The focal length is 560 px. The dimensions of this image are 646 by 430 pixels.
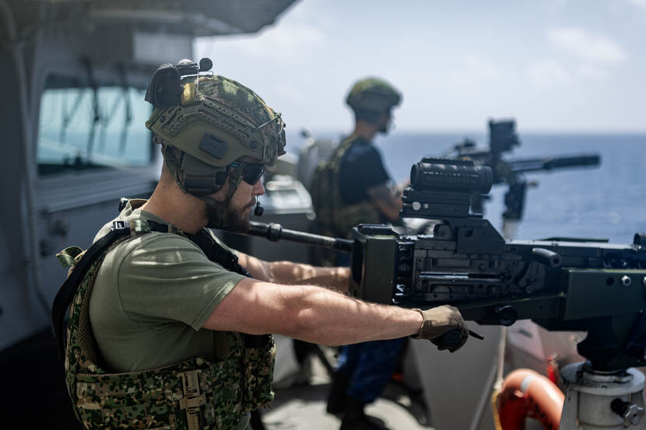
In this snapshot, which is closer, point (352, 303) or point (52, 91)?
point (352, 303)

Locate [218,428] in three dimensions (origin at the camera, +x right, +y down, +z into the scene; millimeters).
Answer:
(-334, 681, 1802)

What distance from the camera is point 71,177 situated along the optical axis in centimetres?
513

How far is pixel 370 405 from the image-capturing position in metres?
4.28

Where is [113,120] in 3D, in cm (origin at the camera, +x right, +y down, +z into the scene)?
(-216, -97, 580)

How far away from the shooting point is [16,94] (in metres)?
4.34

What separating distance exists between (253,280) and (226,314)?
0.13 meters

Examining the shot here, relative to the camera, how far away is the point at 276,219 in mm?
5305

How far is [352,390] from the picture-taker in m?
3.86

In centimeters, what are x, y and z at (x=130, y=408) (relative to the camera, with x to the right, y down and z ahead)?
(-58, 58, 168)

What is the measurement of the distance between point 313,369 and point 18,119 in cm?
313

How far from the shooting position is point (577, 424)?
7.64 feet

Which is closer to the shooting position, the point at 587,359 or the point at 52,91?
the point at 587,359

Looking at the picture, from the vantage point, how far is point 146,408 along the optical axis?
1.69 m

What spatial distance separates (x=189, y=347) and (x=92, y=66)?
4.27 metres

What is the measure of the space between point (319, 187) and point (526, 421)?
2.23 meters

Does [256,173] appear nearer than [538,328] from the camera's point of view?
Yes

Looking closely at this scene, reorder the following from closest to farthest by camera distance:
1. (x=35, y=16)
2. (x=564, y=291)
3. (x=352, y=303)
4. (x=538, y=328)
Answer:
(x=352, y=303), (x=564, y=291), (x=538, y=328), (x=35, y=16)

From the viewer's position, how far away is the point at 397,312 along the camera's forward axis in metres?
1.77

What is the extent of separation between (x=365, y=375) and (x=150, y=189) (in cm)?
381

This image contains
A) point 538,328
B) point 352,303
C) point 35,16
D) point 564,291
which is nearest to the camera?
point 352,303

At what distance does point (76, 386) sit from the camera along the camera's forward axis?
1698 millimetres

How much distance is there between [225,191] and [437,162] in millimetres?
781
